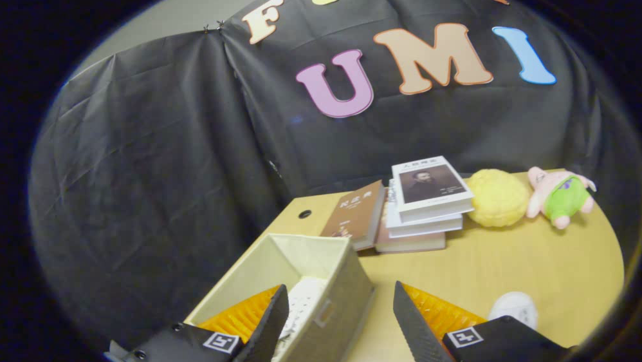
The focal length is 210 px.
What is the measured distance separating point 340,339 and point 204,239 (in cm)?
78.3

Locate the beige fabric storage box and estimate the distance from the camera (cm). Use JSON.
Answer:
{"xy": [337, 303], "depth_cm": 24.0}

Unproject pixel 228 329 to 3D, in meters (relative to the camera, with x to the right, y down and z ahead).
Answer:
(-0.051, 0.082, 0.073)

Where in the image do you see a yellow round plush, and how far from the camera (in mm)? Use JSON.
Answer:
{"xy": [496, 198], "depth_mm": 339}

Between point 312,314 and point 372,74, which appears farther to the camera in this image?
point 372,74

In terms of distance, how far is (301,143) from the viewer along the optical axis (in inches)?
42.57

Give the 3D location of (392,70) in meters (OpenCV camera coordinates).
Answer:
(0.257, -0.508, 0.689)

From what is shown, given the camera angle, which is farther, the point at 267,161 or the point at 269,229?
the point at 267,161

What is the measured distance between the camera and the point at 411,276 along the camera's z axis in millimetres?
356

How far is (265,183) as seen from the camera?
3.523 ft

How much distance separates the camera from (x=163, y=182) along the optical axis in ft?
2.337

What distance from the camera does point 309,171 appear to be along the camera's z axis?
1.140m

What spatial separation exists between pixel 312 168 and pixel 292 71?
59.9 centimetres

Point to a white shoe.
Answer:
(305, 303)

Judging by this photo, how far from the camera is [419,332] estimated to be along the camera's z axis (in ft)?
0.227

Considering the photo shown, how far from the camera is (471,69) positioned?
514 mm

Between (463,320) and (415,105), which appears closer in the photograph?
(463,320)

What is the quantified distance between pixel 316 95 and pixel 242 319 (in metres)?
1.000

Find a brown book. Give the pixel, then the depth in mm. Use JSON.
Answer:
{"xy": [354, 216], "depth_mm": 546}

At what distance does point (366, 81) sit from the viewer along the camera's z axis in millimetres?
769

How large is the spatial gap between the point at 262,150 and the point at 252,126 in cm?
16.4
